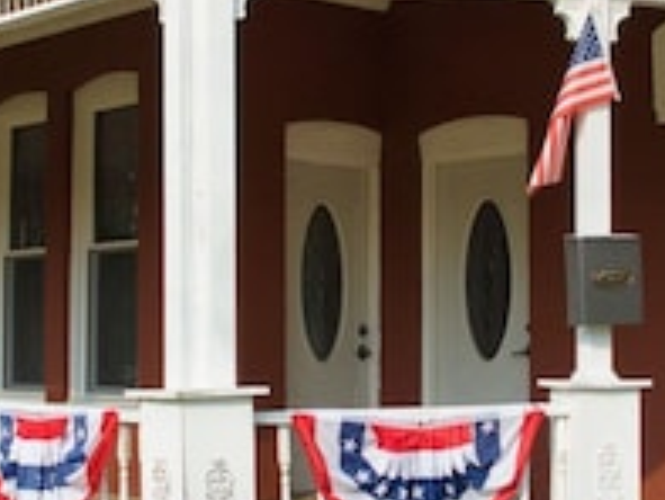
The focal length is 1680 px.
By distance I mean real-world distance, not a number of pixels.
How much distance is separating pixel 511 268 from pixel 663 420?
4.33ft

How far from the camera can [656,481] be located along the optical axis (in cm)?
901

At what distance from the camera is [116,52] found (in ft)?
33.6

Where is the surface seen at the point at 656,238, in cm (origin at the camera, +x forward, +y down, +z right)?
(905, -6, 174)

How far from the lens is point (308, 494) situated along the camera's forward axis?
9.83 meters

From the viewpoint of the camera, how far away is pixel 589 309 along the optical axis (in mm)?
5874

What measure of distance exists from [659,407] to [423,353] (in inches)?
60.4

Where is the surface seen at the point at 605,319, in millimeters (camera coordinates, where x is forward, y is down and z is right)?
(5917, 245, 963)

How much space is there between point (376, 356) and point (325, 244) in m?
0.74

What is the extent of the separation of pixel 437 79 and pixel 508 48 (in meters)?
0.56

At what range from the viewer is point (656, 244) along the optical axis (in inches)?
356

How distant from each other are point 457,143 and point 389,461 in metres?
4.54

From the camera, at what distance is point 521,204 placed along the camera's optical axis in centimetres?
969

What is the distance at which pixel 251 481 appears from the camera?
5.37 metres

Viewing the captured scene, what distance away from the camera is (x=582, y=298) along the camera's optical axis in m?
5.86

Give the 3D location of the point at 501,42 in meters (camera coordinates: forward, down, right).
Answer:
(9.60, -1.18, 0.96)

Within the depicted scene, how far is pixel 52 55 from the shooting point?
10.8 m
